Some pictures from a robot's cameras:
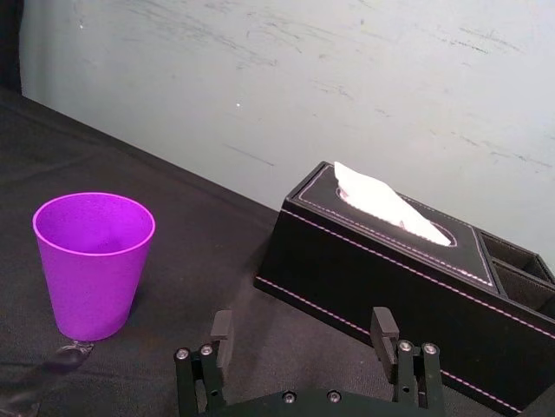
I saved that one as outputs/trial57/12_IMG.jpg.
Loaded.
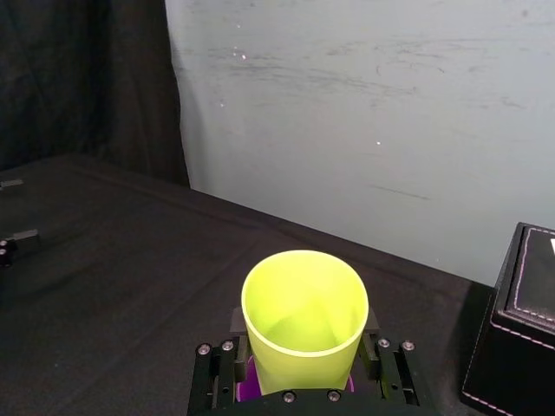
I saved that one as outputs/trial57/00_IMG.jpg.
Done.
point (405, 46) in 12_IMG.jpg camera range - 21.6 inches
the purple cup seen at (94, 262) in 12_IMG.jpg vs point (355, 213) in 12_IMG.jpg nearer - the purple cup seen at (94, 262) in 12_IMG.jpg
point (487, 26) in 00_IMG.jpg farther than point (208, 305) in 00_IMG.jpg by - 4.5 inches
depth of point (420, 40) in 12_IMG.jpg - 21.2 inches
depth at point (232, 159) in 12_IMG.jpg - 28.8 inches
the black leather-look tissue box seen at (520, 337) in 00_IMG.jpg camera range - 8.1 inches
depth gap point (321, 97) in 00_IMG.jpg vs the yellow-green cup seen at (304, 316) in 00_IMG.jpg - 18.9 inches
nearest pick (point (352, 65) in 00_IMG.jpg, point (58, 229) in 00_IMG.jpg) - point (58, 229) in 00_IMG.jpg
